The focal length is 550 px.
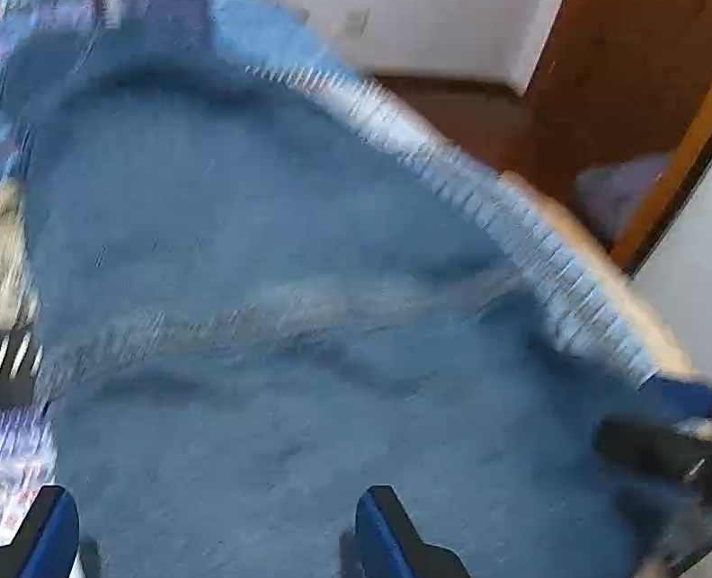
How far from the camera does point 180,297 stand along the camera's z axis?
0.17m

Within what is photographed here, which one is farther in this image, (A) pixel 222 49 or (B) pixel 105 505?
(A) pixel 222 49

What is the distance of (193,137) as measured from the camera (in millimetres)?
209

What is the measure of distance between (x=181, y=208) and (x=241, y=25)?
460 millimetres

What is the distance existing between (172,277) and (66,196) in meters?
0.06

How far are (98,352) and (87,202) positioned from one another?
6.3 centimetres

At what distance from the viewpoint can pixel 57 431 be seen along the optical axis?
14.4 cm

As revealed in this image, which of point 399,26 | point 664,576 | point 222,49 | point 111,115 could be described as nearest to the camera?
point 111,115

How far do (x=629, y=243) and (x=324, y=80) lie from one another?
0.94m

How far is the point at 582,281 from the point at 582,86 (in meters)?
1.77

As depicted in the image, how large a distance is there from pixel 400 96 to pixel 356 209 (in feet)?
5.94

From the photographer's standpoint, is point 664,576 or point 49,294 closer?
point 49,294

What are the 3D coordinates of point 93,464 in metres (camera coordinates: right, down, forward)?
(-0.075, 0.050, 0.140)

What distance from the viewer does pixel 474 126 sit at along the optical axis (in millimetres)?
1935

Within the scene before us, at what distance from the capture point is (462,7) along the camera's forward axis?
180.5 cm

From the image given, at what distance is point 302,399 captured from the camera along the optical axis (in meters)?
0.17

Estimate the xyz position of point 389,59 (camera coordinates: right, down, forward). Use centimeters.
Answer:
(15.2, -80.2, 183.1)

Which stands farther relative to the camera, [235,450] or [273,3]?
[273,3]

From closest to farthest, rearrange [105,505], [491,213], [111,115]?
1. [105,505]
2. [111,115]
3. [491,213]

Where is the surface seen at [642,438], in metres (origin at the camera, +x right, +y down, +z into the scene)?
(0.098, 0.045, 0.162)

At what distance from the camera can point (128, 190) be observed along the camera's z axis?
19.1 cm

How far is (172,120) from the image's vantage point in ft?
0.69

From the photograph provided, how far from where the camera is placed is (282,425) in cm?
15.9
